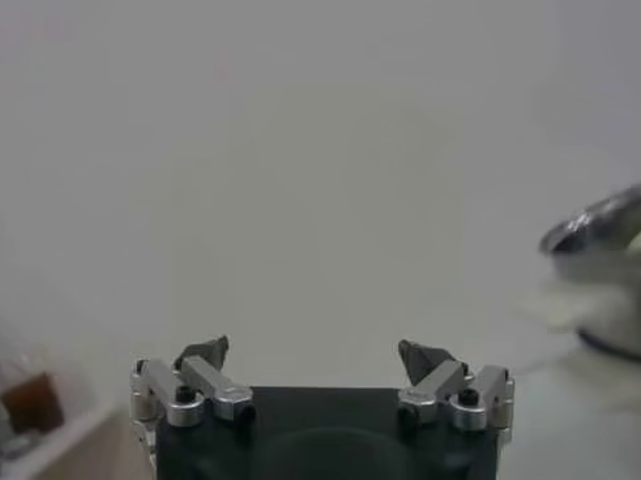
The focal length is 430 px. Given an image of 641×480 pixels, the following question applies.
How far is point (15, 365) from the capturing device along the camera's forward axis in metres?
0.63

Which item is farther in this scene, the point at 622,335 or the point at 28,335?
the point at 28,335

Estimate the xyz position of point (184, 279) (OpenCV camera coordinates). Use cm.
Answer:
(-21.1, 6.2, 65.6)

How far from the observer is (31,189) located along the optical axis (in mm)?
668

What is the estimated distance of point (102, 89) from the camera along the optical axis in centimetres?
65.6

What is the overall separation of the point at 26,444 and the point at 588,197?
83.4 centimetres

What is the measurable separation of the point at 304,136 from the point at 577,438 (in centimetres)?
49.5

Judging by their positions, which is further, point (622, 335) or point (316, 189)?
point (316, 189)

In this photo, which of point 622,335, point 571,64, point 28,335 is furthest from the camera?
point 28,335

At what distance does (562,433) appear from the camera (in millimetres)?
462

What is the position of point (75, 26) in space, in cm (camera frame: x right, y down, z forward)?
(-38.6, -33.5, 65.6)

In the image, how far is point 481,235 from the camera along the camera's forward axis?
0.63 metres

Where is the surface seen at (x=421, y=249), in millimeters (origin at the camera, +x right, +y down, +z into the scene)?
(145, 14, 634)

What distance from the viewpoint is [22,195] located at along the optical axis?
0.67m

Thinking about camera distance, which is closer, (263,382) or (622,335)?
(622,335)

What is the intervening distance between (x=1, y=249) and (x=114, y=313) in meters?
0.22

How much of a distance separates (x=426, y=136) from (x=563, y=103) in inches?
7.60

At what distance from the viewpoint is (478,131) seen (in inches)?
24.71

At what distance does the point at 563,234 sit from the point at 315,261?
0.34 meters

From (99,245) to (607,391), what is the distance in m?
0.66

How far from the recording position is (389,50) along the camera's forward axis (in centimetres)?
63.2

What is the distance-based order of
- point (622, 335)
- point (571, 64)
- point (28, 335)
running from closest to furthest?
point (622, 335) → point (571, 64) → point (28, 335)

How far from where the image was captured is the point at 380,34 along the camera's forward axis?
0.63m
